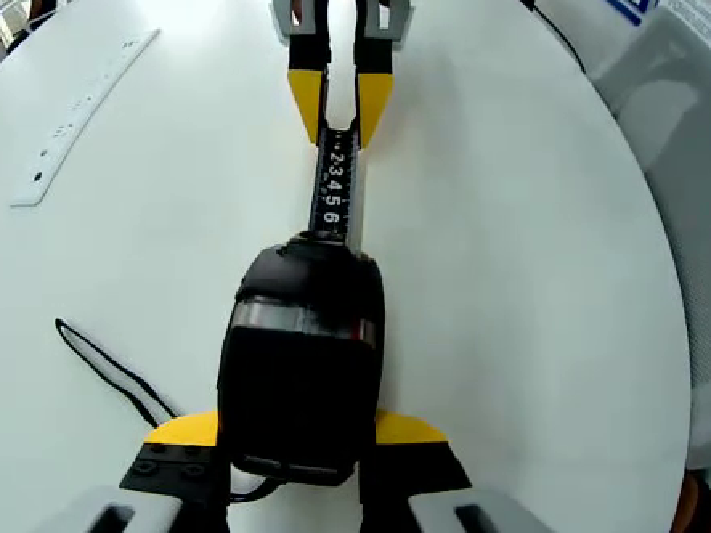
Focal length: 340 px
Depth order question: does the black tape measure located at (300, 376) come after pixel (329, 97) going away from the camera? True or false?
False
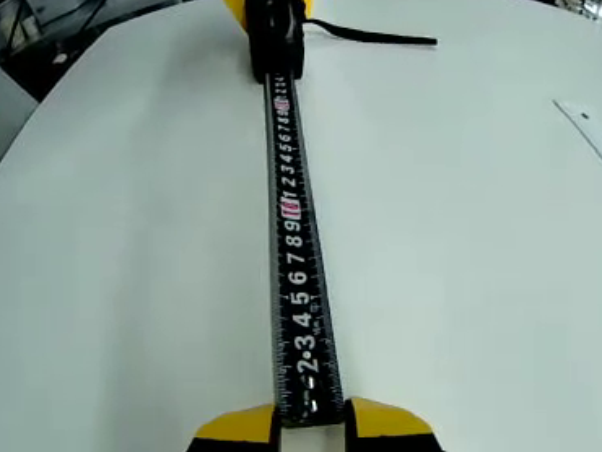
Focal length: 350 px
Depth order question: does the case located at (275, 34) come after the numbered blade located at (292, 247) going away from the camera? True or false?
True
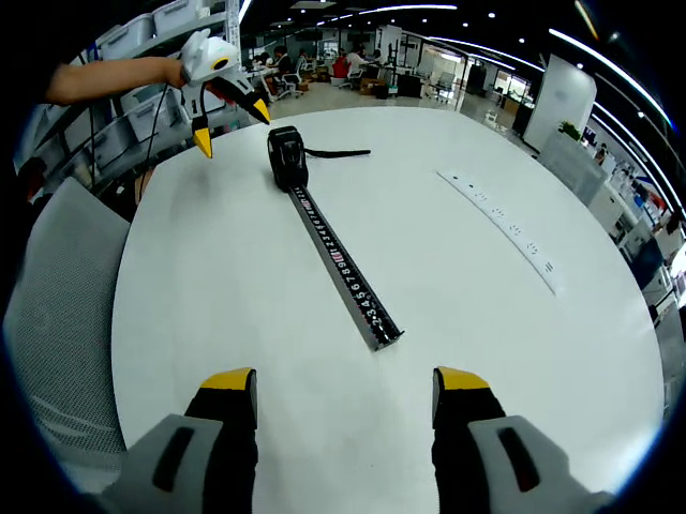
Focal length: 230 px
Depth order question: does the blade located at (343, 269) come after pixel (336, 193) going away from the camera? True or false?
False
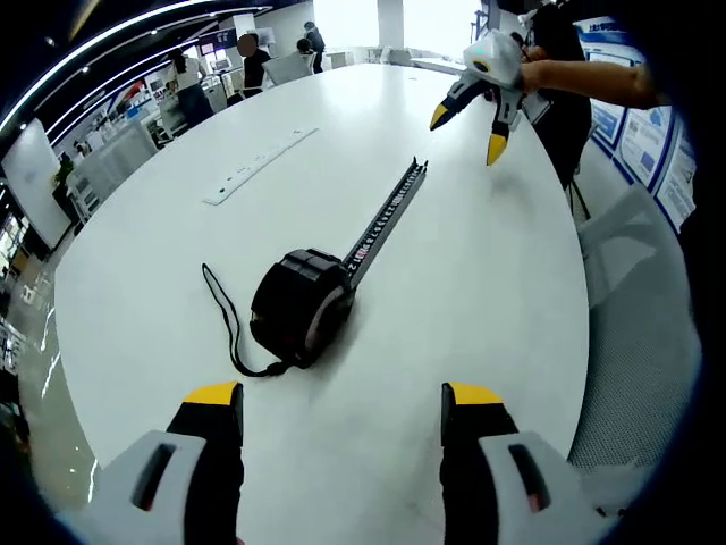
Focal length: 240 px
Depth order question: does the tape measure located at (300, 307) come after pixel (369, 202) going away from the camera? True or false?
False
